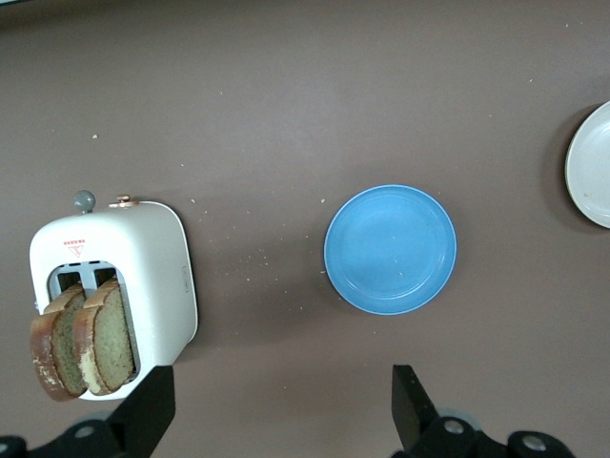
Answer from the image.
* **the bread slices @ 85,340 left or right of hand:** Left
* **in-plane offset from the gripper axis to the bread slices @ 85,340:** 20 cm to the left / 6 cm down
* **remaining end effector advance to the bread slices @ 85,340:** 18 cm
